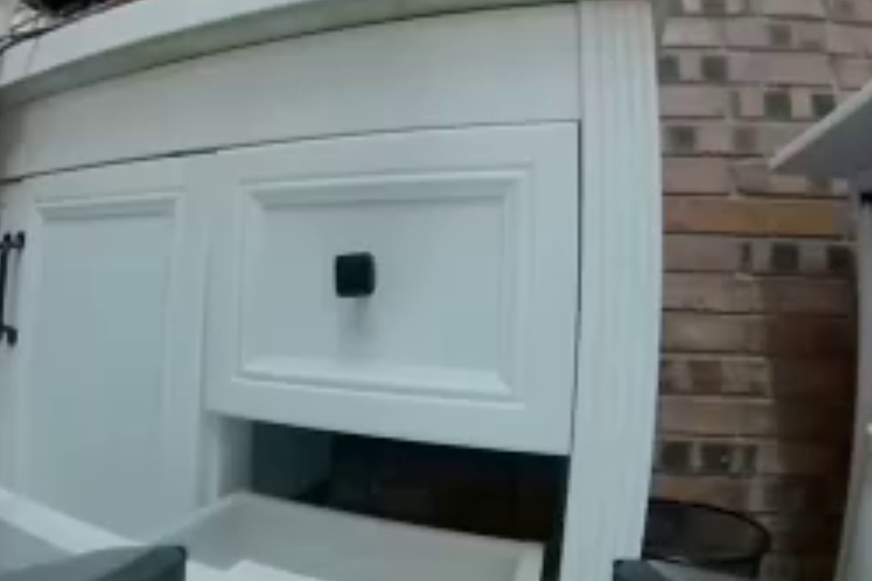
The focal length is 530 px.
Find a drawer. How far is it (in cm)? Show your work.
Location: (397, 285)
Edges: (392, 134), (392, 435)
Apparent size = 435 - 134 = 301 px
Real size ≈ 21.2 cm
Depth = focal length × real size / apparent size = 530 × 21.2 / 301 = 37.3 cm
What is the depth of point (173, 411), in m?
0.431
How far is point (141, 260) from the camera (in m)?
0.454
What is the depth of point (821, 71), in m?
0.621
